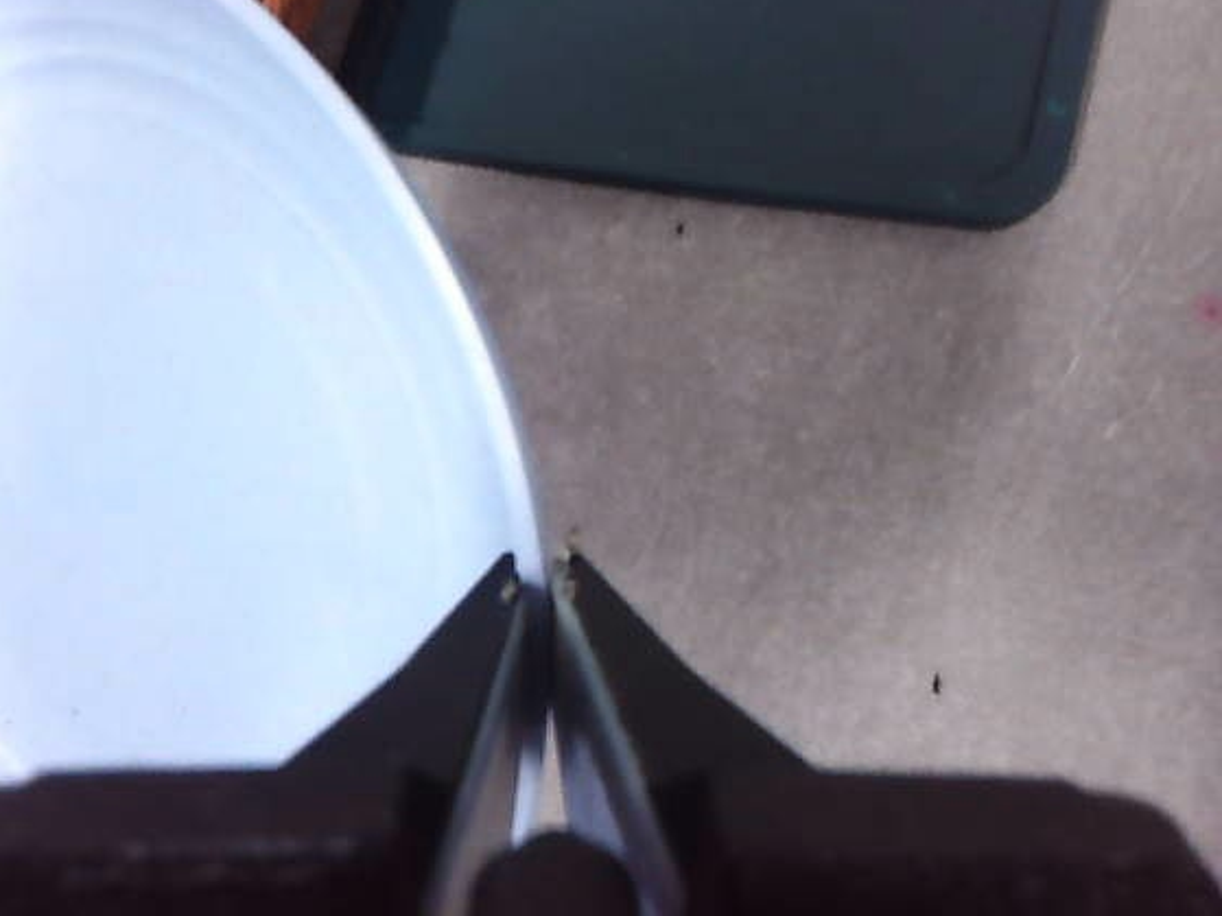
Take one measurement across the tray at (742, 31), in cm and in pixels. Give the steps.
Physical size ≈ 27.0 cm
Opposite edges: (348, 48), (1096, 48)
Size in pixels = 1096 - 348 = 748 px
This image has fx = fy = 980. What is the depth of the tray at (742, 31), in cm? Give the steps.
Depth = focal length · physical size / size in pixels = 980 · 27.0 / 748 = 35.4 cm
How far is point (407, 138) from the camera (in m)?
0.38
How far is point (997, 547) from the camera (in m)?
0.29
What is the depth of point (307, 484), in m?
0.17
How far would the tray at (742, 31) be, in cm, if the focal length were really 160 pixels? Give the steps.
Depth = focal length · physical size / size in pixels = 160 · 27.0 / 748 = 5.8 cm
